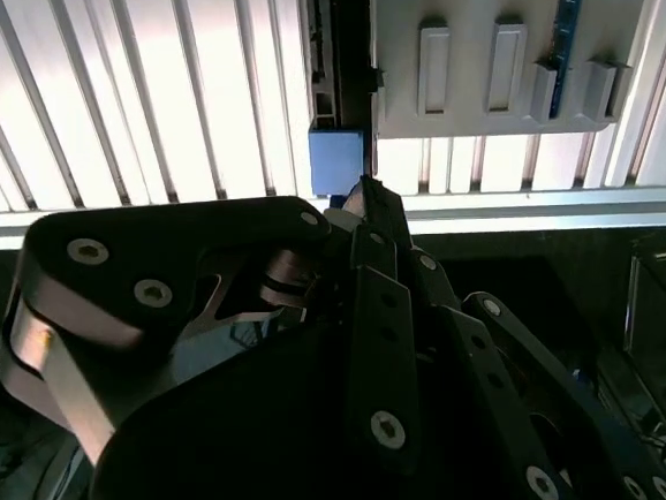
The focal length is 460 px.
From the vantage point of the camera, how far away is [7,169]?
0.356m

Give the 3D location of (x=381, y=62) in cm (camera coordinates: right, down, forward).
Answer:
(3.2, -12.2, 29.2)

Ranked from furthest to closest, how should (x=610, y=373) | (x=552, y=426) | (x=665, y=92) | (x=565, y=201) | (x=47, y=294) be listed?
1. (x=610, y=373)
2. (x=565, y=201)
3. (x=665, y=92)
4. (x=552, y=426)
5. (x=47, y=294)

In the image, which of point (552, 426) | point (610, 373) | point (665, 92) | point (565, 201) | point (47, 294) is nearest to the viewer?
point (47, 294)

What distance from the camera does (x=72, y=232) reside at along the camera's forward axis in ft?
0.251

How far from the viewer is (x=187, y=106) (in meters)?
0.324

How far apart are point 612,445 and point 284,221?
8.1 centimetres

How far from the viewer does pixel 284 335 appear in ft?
0.271

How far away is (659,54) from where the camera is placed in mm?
289

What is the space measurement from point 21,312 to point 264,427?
4.6cm

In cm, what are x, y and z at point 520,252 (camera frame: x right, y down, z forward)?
(56.0, 0.9, 135.0)

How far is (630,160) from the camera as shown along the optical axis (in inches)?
13.03

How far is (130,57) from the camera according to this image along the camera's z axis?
12.09 inches

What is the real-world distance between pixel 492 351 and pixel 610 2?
28.2 centimetres

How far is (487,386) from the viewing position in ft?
0.264

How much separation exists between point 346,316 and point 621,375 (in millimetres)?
1553

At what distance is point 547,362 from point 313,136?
0.364 ft

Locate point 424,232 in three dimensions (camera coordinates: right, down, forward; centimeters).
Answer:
(7.5, -1.5, 37.4)

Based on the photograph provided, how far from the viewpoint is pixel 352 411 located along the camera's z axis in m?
0.064

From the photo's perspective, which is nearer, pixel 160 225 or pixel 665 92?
pixel 160 225

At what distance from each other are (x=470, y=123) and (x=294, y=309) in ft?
0.810

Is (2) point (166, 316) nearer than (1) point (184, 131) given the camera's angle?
Yes
